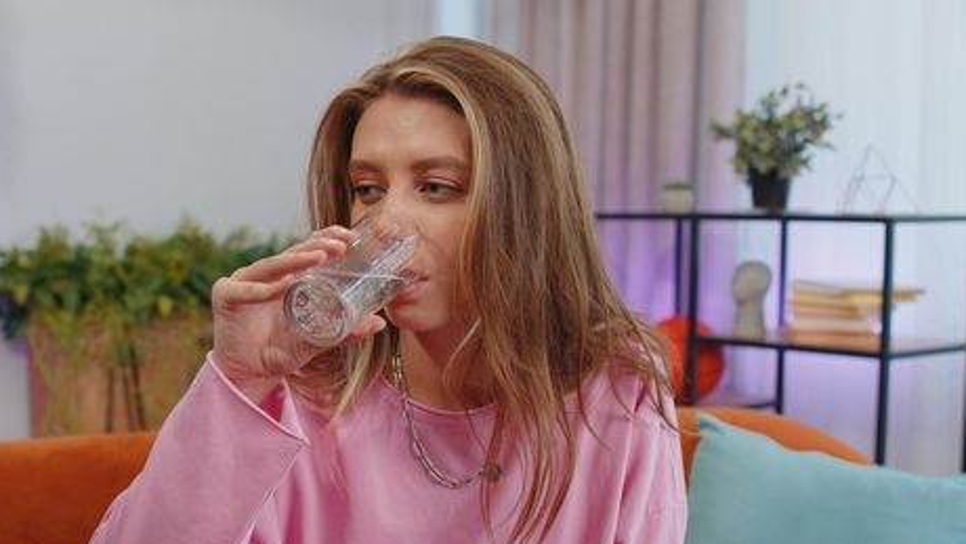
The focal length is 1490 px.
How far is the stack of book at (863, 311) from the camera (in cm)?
365.8
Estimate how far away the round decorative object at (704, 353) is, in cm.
398.4
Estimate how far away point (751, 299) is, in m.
3.832
